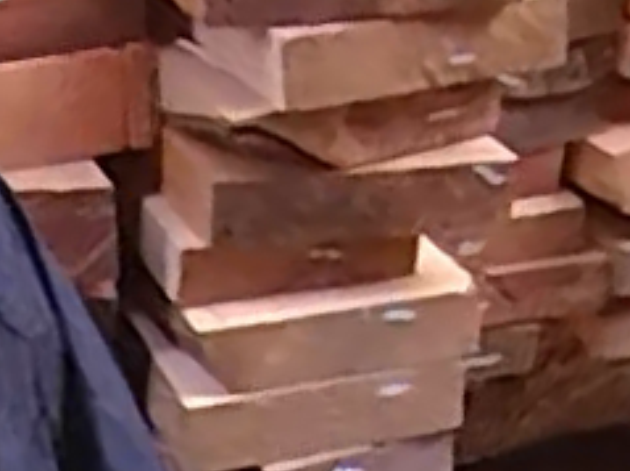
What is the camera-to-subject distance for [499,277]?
78.9cm

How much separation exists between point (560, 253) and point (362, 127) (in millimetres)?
254

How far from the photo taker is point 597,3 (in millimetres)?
758

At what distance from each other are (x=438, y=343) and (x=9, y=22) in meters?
0.214

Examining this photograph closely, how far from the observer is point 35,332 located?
1.404 feet

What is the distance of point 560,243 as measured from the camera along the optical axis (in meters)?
0.800

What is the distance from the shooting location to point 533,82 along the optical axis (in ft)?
2.473

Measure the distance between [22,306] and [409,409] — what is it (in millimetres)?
244

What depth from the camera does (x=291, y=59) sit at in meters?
0.558

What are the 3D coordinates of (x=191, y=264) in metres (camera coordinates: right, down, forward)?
(-0.048, 0.011, 0.595)

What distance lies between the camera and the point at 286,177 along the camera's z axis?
1.882ft

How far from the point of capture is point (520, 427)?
957mm

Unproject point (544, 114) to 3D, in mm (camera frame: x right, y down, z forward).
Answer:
(116, -61, 779)

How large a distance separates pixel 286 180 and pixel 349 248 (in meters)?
0.047

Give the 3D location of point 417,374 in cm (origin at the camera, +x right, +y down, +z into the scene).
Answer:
(4.1, 5.6, 62.8)

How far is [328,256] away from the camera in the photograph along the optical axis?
0.603m

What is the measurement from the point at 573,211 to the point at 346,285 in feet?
0.716
